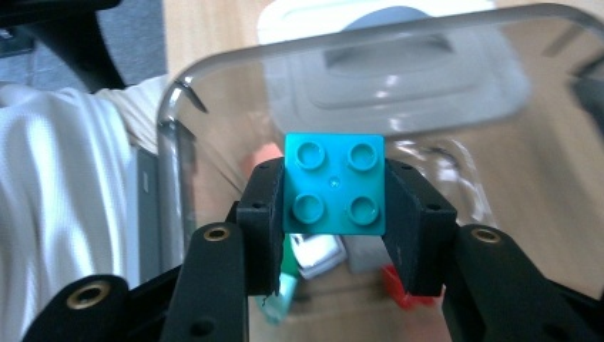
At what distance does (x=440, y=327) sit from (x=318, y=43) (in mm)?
221

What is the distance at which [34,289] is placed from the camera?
0.23 meters

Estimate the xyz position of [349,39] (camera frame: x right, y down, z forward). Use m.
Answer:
(0.025, -0.069, 0.161)

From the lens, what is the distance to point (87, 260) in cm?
24.9

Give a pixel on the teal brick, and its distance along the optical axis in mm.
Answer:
(335,184), 106 mm

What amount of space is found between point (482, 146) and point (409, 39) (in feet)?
0.53

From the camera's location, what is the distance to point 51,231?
0.792ft

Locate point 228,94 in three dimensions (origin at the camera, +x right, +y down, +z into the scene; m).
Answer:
(-0.041, -0.043, 0.175)

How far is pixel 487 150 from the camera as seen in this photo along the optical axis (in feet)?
0.91

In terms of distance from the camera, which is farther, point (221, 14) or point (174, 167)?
point (221, 14)

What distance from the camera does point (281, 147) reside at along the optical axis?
0.27 m

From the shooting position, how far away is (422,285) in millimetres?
79

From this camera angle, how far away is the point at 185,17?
32.8 cm

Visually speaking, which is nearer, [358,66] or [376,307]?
[376,307]

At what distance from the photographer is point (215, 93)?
0.17 metres

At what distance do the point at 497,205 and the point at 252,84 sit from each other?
0.744 ft

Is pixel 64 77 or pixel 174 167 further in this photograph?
pixel 64 77

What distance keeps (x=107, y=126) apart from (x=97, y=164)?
0.161 feet
